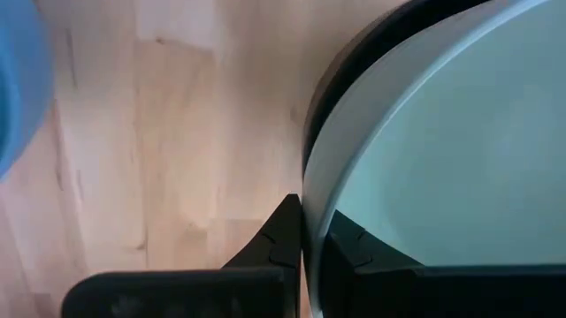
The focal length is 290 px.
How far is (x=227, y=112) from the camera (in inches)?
7.30

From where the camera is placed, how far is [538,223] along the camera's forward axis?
134 millimetres

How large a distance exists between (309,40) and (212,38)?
5.7 centimetres

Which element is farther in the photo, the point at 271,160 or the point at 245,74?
the point at 271,160

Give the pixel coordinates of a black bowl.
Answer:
(340, 65)

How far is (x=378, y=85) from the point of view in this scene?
0.266 ft

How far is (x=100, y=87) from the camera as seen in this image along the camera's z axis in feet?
0.554

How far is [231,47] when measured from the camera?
0.169 m

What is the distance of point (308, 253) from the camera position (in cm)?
8.4

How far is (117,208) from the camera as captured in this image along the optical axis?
204 millimetres

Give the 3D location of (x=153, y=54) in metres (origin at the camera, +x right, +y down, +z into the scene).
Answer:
(-0.074, -0.060, 0.165)

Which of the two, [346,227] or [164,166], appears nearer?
[346,227]

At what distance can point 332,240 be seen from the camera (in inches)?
2.85

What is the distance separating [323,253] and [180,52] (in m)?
0.142

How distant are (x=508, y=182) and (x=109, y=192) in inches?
9.20

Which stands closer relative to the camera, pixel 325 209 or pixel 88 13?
pixel 325 209

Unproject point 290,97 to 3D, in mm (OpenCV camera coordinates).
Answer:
(6, -39, 187)
